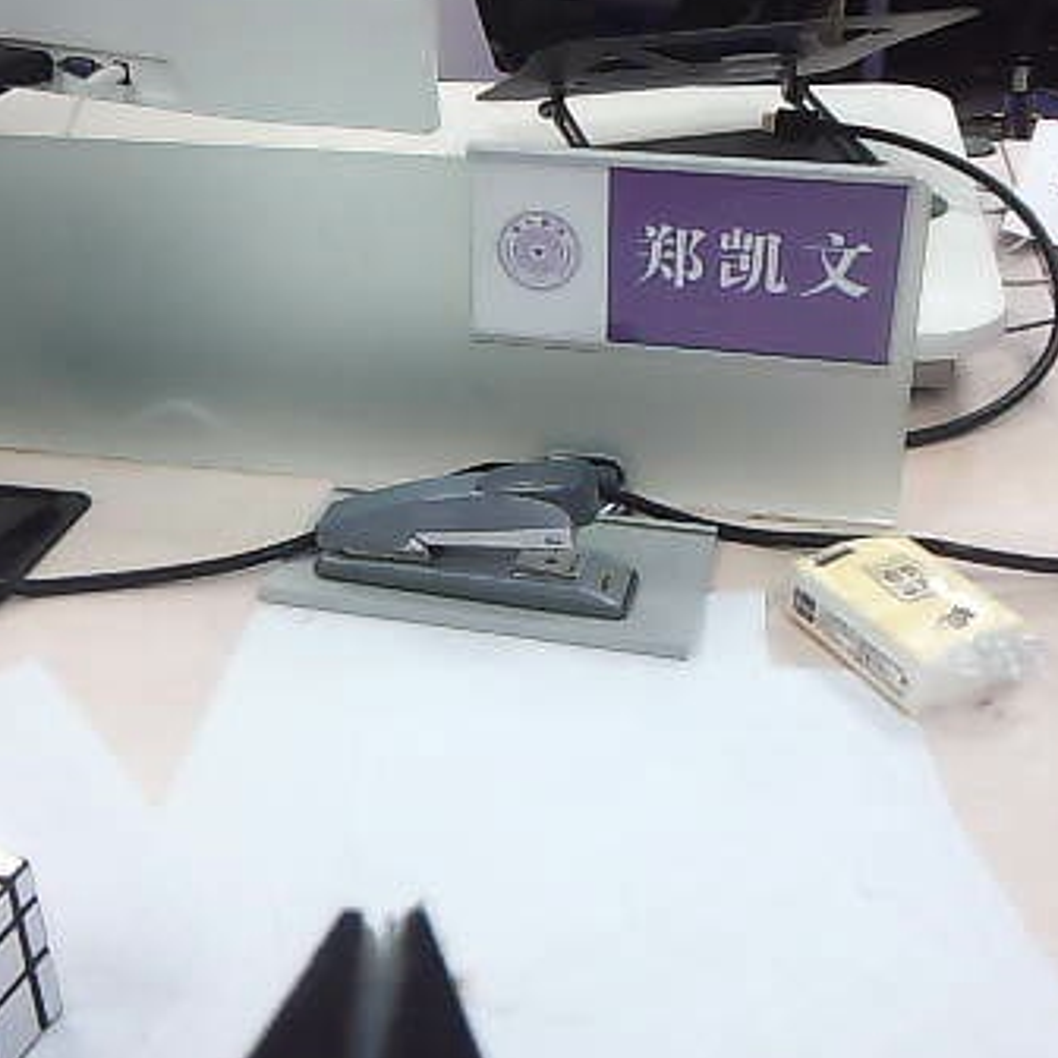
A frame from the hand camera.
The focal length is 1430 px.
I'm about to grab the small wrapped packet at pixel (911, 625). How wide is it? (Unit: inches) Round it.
2
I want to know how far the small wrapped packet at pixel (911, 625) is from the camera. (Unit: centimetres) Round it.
53
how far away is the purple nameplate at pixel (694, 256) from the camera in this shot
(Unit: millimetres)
594
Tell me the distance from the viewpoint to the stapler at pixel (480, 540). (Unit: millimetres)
583
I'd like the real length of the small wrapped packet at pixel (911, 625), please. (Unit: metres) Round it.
0.08
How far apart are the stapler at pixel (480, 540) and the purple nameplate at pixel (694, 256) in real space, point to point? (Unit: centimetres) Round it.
15
